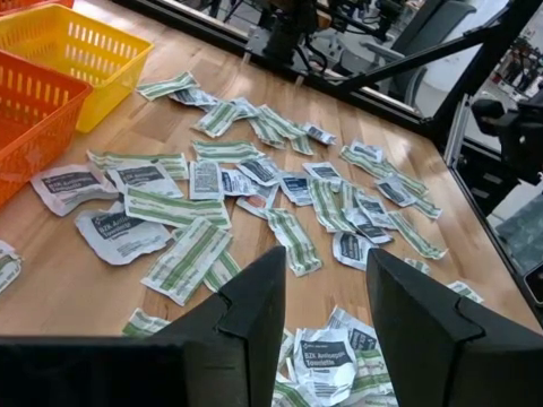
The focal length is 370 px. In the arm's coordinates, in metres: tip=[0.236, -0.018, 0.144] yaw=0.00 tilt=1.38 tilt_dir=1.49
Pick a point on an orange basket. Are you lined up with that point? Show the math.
Orange basket: at (5, 102)
Going straight down, the gripper lands: below the image
Gap right in the image: about -0.235 m
Gap up in the image: about 0.225 m
Image right, in the arm's axes = (cos(yaw), sin(yaw)) = (cos(0.00), sin(0.00)) = (1.000, 0.000)
Image up, in the arm's axes = (-sin(yaw), cos(yaw)) = (0.000, 1.000)
Move = gap right * image right + gap up * image up = -0.235 * (1.000, 0.000) + 0.225 * (0.000, 1.000) = (-0.235, 0.225) m
New position = tip + move = (0.236, -0.018) + (-0.235, 0.225) = (0.001, 0.207) m
Length of the move = sqrt((-0.235)^2 + 0.225^2) = 0.325 m
Lined up (within 0.02 m)? 0.325 >= 0.02, so no
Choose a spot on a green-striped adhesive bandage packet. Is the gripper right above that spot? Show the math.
Green-striped adhesive bandage packet: at (178, 270)
Going straight down, the gripper lands: below the image
Gap right in the image: about -0.048 m
Gap up in the image: about 0.123 m
Image right, in the arm's axes = (cos(yaw), sin(yaw)) = (cos(0.00), sin(0.00)) = (1.000, 0.000)
Image up, in the arm's axes = (-sin(yaw), cos(yaw)) = (0.000, 1.000)
Move = gap right * image right + gap up * image up = -0.048 * (1.000, 0.000) + 0.123 * (0.000, 1.000) = (-0.048, 0.123) m
New position = tip + move = (0.236, -0.018) + (-0.048, 0.123) = (0.188, 0.105) m
Length of the move = sqrt((-0.048)^2 + 0.123^2) = 0.132 m
Lined up (within 0.02 m)? 0.132 >= 0.02, so no
